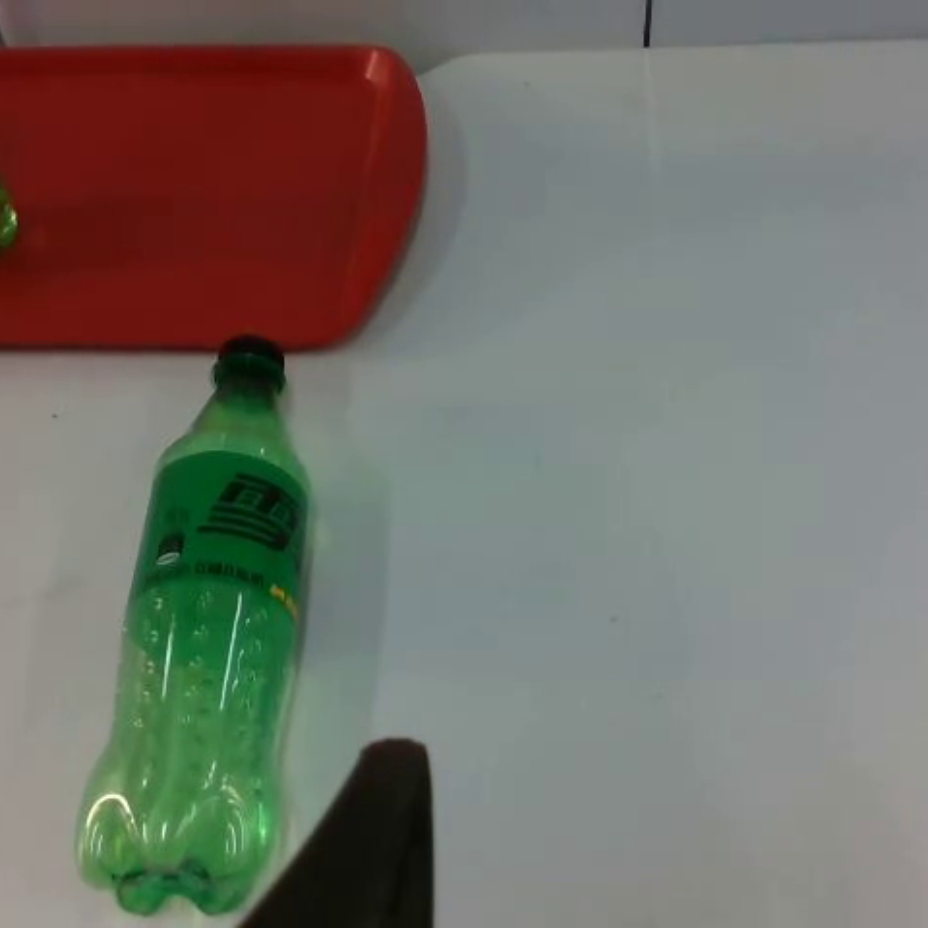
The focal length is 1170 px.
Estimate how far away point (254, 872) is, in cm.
39.2
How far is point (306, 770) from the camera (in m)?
0.431
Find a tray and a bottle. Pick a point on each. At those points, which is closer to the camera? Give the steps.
Tray: at (209, 194), depth: about 64.8 cm
Bottle: at (180, 797), depth: about 37.9 cm
Comparison: 37.9 < 64.8
Closer: bottle
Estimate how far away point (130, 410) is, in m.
0.550
